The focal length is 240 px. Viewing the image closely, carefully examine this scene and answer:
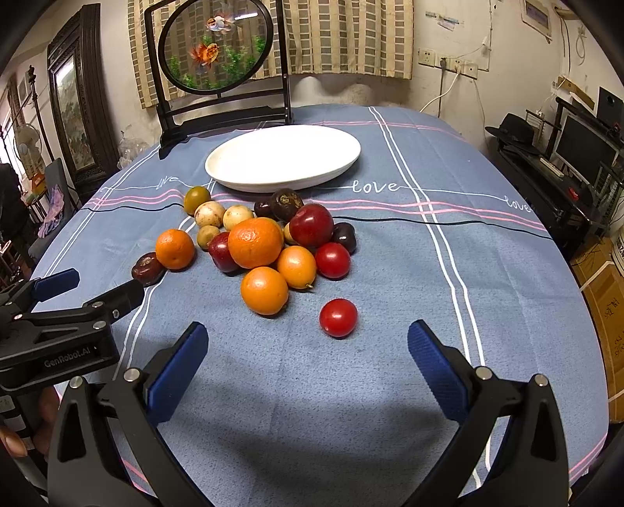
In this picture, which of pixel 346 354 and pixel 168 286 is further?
pixel 168 286

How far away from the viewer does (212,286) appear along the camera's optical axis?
0.221m

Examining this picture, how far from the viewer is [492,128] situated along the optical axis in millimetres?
846

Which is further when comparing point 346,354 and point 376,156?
point 376,156

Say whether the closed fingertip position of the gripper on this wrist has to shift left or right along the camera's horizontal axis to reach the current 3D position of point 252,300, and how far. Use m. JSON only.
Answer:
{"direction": "left", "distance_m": 0.045}

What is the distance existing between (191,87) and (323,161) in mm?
431

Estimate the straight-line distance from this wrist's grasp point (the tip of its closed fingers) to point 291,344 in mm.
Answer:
59

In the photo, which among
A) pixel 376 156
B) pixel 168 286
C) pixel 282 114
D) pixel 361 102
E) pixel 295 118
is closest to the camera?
pixel 168 286

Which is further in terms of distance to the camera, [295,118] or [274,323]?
[295,118]

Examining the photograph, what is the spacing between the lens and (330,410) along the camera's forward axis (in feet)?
0.455

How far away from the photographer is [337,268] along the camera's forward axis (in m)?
0.209

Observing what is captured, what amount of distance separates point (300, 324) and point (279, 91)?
1.752 feet

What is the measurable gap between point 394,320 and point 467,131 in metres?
1.341

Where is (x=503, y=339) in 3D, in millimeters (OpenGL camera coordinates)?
(170, -74, -148)

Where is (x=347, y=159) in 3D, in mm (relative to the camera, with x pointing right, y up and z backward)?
(61, 148, -351)

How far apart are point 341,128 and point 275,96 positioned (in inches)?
30.78

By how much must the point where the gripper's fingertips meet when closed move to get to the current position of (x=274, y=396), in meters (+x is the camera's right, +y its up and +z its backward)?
(-0.026, -0.064, -0.019)

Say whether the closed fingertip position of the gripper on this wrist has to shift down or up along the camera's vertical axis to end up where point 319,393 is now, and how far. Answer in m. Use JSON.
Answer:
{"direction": "down", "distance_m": 0.061}

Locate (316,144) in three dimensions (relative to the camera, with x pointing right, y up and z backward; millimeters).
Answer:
(15, 210, -423)

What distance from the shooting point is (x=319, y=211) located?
21.3 cm

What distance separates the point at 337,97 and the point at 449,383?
1253 mm

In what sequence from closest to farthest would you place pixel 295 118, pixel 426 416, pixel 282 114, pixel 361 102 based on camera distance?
pixel 426 416
pixel 282 114
pixel 295 118
pixel 361 102

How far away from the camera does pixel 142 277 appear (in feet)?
0.701

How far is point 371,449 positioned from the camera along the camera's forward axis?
0.115 meters

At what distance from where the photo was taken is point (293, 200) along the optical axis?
26.1cm

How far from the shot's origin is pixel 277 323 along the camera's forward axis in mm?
190

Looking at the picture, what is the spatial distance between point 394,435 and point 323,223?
18.0 cm
